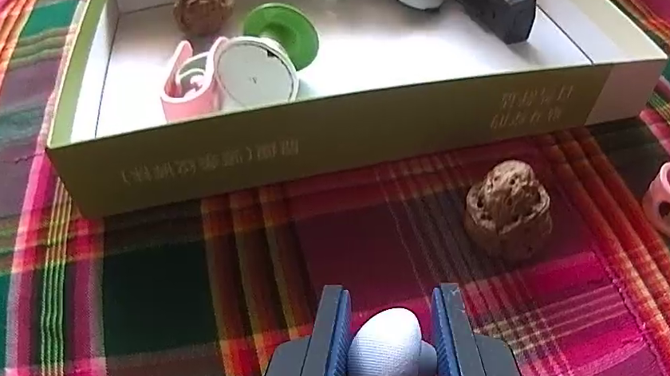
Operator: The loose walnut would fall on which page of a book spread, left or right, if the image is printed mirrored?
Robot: Left.
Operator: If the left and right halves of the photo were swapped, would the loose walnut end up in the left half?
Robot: Yes.
